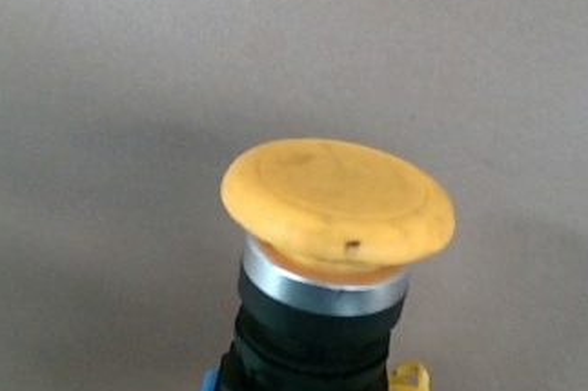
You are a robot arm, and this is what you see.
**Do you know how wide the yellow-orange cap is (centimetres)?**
I'd put it at 4.3 centimeters.

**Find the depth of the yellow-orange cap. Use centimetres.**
12.2 centimeters from the camera.

